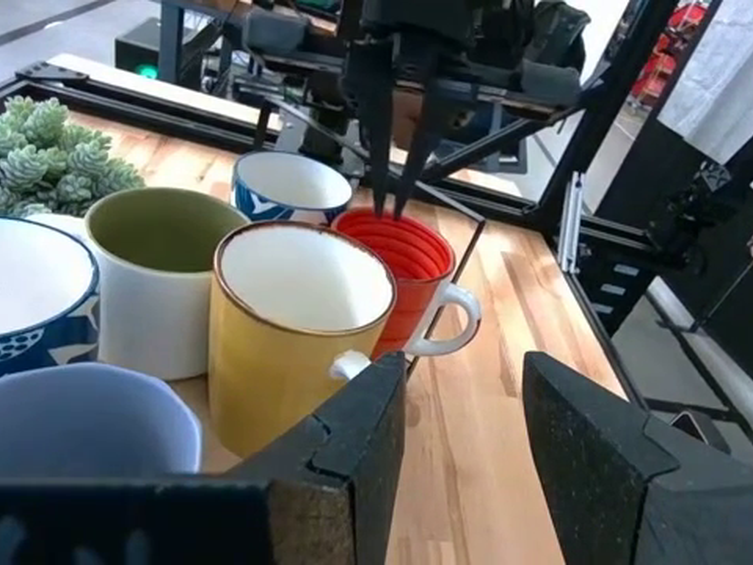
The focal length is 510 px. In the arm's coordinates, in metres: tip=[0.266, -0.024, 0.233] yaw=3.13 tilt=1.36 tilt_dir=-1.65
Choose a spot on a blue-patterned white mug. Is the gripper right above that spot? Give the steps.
Blue-patterned white mug: at (287, 187)
Spot straight below the gripper: below the picture
Error right in the picture ≈ -0.086 m
Error up in the picture ≈ 0.261 m
Picture right, in the arm's axes = (cos(yaw), sin(yaw)) = (cos(3.13), sin(3.13)) = (-1.000, 0.012)
Picture up, in the arm's axes = (-sin(yaw), cos(yaw)) = (-0.012, -1.000)
Move = error right × picture right + error up × picture up = -0.086 × (-1.000, 0.012) + 0.261 × (-0.012, -1.000) = (0.083, -0.262) m
New position = tip + move = (0.266, -0.024) + (0.083, -0.262) = (0.349, -0.286) m
Distance to move = √(0.083² + (-0.262)²) = 0.275 m
Lined up (within 0.02 m)? 0.275 ≥ 0.02, so no
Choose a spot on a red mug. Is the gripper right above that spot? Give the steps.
Red mug: at (402, 240)
Spot straight below the gripper: below the picture
Error right in the picture ≈ 0.002 m
Error up in the picture ≈ 0.244 m
Picture right, in the arm's axes = (cos(yaw), sin(yaw)) = (cos(3.13), sin(3.13)) = (-1.000, 0.012)
Picture up, in the arm's axes = (-sin(yaw), cos(yaw)) = (-0.012, -1.000)
Move = error right × picture right + error up × picture up = 0.002 × (-1.000, 0.012) + 0.244 × (-0.012, -1.000) = (-0.005, -0.244) m
New position = tip + move = (0.266, -0.024) + (-0.005, -0.244) = (0.261, -0.268) m
Distance to move = √((-0.005)² + (-0.244)²) = 0.244 m
Lined up (within 0.02 m)? 0.244 ≥ 0.02, so no
